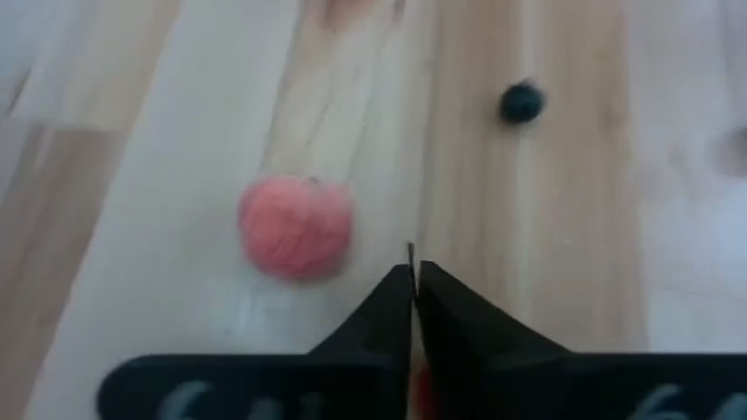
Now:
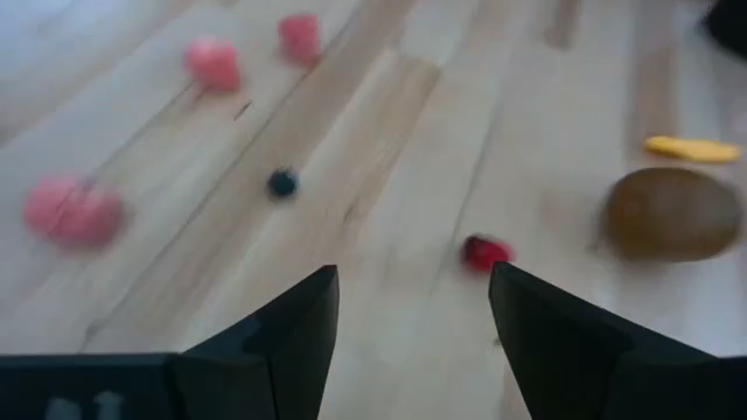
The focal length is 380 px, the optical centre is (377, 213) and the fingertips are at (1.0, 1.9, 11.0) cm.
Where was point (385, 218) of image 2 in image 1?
[653, 111]
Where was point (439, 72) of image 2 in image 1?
out of view
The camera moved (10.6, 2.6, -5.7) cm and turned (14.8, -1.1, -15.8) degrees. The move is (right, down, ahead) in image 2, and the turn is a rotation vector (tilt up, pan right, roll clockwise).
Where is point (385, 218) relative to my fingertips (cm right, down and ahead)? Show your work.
Match in image 1: (653, 111)
Lens distortion: small
Corrected for the turn = (653, 111) rotated by (-14.8, 1.1, 15.8) degrees = (666, 289)
Disparity in x = 666 - 385 = 281 px
Pixels from centre = 666 - 377 = 289 px
Depth = (focal length · move right - pixels from centre · move ahead) / disparity = (380 · 10.6 - 289 · (-5.7)) / 281 = (4028 - (-1647.3)) / 281 = 5675.3 / 281 = 20.2 cm
Right of the camera = (x - centre x) · depth / focal length = (385 - 377) · 20.2 / 380 = 0.4 cm
Down from the camera = (y - centre y) · depth / focal length = (218 - 213) · 20.2 / 380 = 0.3 cm
Offset = (right, down, depth) - fingertips = (0.4, 0.3, 20.2) - (1.0, 1.9, 11.0) = (-0.6, -1.6, 9.2) cm
Between the fingers? no
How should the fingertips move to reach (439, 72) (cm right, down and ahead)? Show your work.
Match in image 1: out of view, so can't triangulate
Depth by eye ≈ 26.9 cm
Right of the camera = (x - centre x) · depth / focal length = (439 - 377) · 26.9 / 380 = 4.4 cm
Down from the camera = (y - centre y) · depth / focal length = (72 - 213) · 26.9 / 380 = -10.0 cm
Offset = (right, down, depth) - fingertips = (4.4, -10.0, 26.9) - (1.0, 1.9, 11.0) = (3.4, -11.9, 15.9) cm
Between the fingers? no
